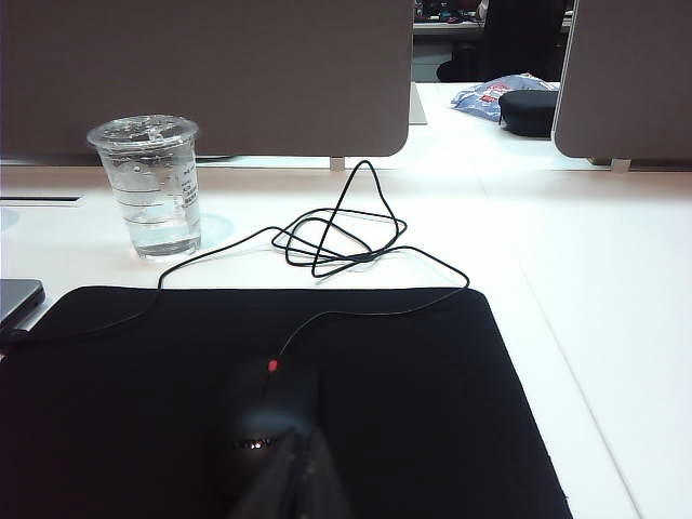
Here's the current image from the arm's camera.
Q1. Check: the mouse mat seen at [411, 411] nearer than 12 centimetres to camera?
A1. no

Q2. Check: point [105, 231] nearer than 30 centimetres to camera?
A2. no

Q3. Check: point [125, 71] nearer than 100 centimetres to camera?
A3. yes

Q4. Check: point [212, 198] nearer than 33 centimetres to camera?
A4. no

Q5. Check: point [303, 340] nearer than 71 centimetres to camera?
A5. yes

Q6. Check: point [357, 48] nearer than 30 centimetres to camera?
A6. no

